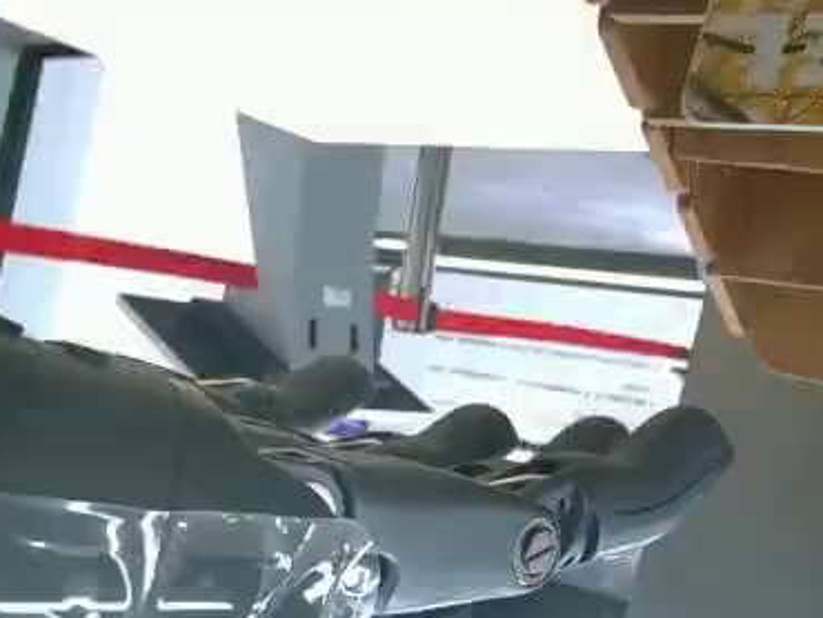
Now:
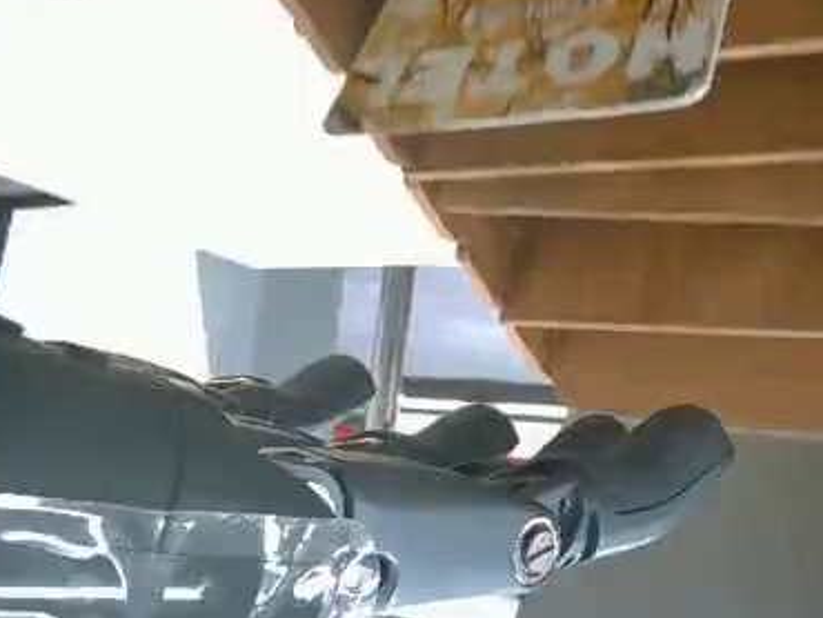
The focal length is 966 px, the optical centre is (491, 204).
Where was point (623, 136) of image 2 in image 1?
out of view
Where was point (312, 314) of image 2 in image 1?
[353, 175]
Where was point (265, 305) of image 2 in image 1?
[308, 171]
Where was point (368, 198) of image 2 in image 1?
[455, 83]
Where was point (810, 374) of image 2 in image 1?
out of view
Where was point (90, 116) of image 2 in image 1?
out of view
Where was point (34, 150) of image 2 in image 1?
[106, 21]
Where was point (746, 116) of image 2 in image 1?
out of view
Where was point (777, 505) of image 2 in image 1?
out of view
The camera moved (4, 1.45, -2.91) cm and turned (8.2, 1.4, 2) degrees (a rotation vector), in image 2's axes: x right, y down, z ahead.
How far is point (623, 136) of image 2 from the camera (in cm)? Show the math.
In image 1: out of view, so can't triangulate
Estimated depth ≈ 17.5 cm
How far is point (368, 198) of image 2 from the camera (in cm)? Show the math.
In image 1: (455, 83)
Lens distortion: small
With the camera's turn undone = (455, 83) rotated by (-8.2, -1.4, -2) degrees = (430, 224)
Parallax in x = 430 - 368 = 62 px
Pixels from centre = 430 - 491 = -61 px
Depth = (focal length · move right - pixels from centre · move ahead) / parallax = (966 · 4 - (-61) · (-2.91)) / 62 = (3864 - 177.51) / 62 = 3686.49 / 62 = 59.5 cm
